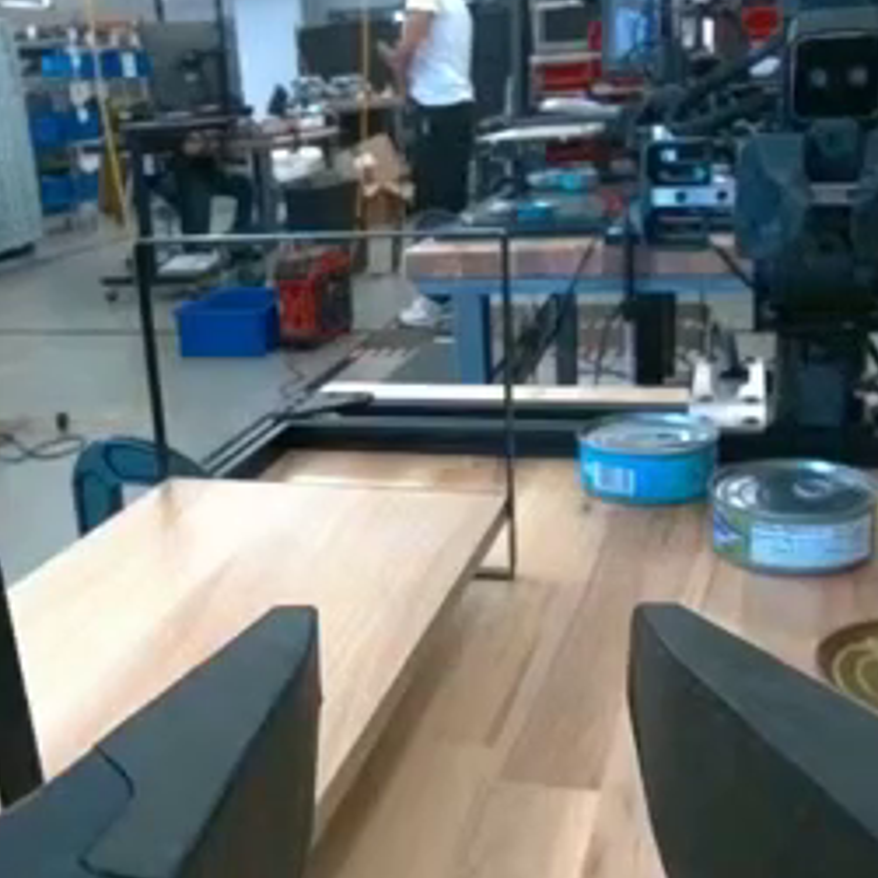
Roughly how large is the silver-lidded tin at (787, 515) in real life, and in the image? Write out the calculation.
Real size ≈ 7.6 cm
Edges: (715, 515), (872, 515)
Apparent size = 872 − 715 = 157 px
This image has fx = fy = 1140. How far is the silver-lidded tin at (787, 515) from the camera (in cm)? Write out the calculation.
Depth = focal length × real size ÷ apparent size = 1140 × 7.6 ÷ 157 = 55.2 cm
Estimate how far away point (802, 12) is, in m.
0.57
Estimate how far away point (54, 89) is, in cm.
489.2
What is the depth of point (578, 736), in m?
0.45
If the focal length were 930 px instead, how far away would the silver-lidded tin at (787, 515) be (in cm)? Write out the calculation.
Depth = focal length × real size ÷ apparent size = 930 × 7.6 ÷ 157 = 45.0 cm
